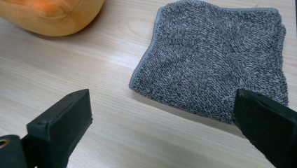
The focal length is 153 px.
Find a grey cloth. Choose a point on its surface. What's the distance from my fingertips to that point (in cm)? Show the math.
Where the fingertips would meet: pixel (160, 92), depth ≈ 11.2 cm
Grey cloth: pixel (217, 59), depth ≈ 15.1 cm
Ahead = object depth − fingertip depth = 15.1 − 11.2 = 3.9 cm
Right of the fingertips ≈ 6.0 cm
Down from the fingertips ≈ -3.1 cm
Straight-line distance = √(ahead² + right² + down²) = √(3.9² + 6.0² + (-3.1)²) = 7.8 cm
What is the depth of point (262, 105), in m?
0.070
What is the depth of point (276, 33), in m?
0.157
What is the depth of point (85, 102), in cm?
8.0
